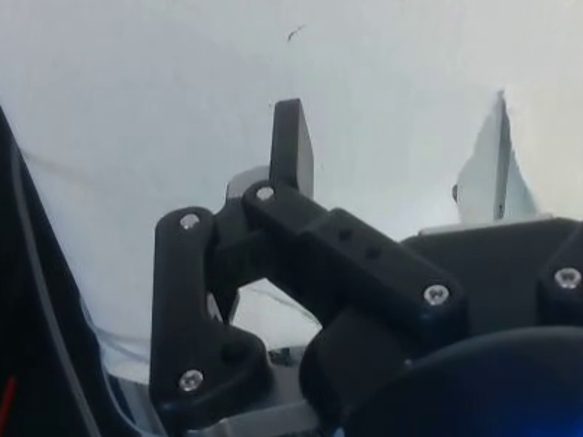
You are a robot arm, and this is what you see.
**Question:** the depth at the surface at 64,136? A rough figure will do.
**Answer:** 28 in

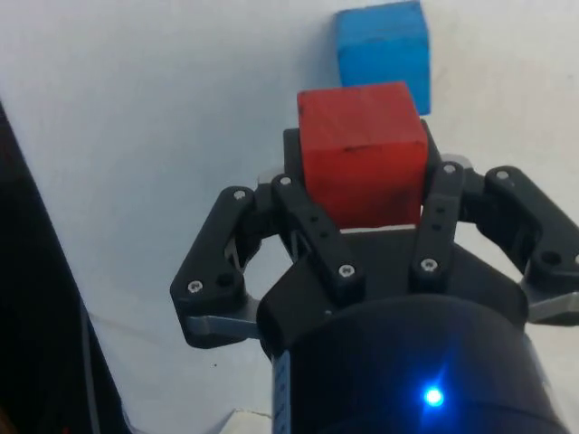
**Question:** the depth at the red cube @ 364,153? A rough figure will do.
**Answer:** 7 in

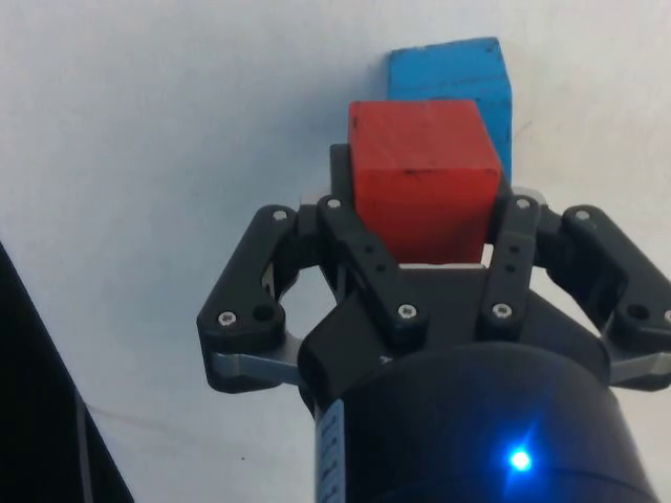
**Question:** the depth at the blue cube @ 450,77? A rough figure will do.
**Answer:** 11 in

